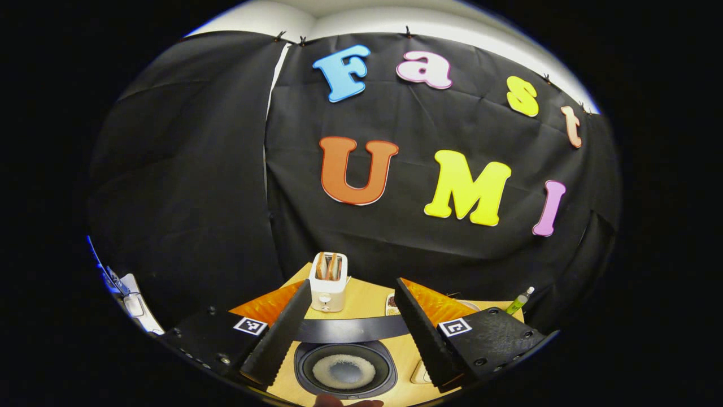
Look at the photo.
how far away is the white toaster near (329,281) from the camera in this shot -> ~0.46 meters
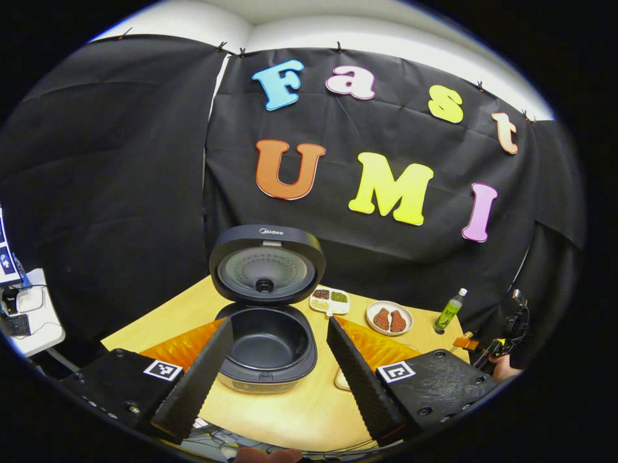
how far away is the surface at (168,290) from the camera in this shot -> ~0.83 meters
